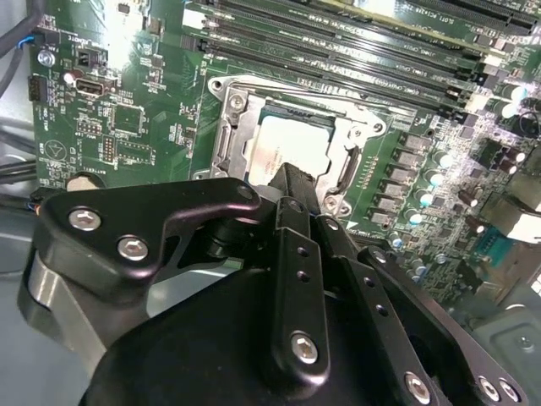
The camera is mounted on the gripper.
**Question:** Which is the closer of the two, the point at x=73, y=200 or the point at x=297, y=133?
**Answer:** The point at x=73, y=200

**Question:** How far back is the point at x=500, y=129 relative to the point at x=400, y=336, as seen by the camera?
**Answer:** Around 123 mm

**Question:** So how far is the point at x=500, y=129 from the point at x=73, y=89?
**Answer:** Around 247 mm

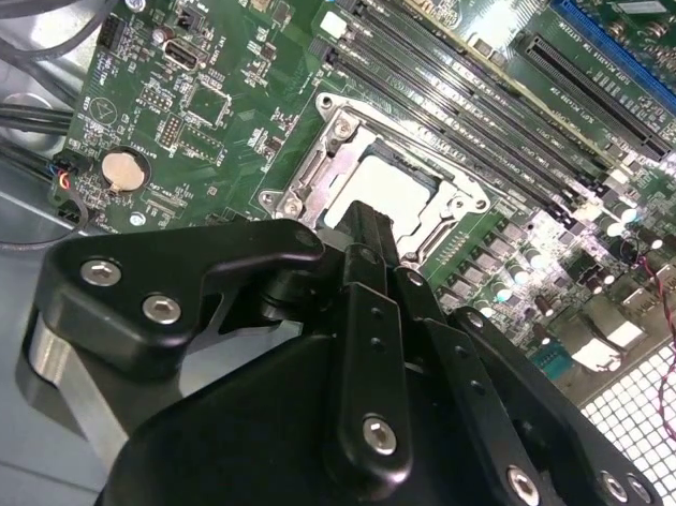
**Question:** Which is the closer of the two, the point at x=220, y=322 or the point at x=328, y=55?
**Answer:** The point at x=220, y=322

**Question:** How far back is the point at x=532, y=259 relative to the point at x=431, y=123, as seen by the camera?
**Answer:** Around 32 mm

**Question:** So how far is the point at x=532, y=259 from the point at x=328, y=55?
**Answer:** Around 151 mm

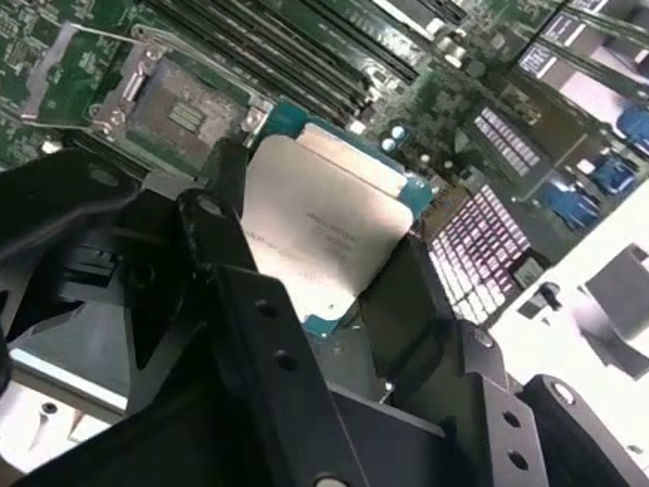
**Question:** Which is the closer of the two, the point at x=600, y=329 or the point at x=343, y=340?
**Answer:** The point at x=343, y=340

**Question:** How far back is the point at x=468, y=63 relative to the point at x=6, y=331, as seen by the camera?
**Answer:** Around 208 mm

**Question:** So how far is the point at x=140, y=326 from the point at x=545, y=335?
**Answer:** Around 441 mm

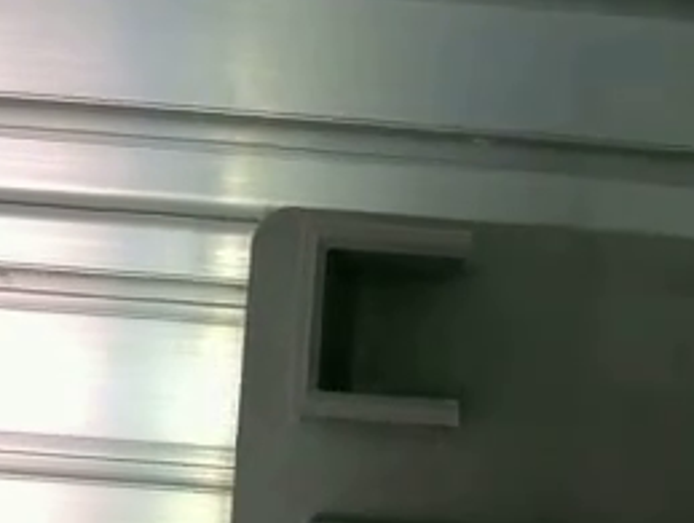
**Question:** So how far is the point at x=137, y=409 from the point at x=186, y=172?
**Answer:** Around 57 mm

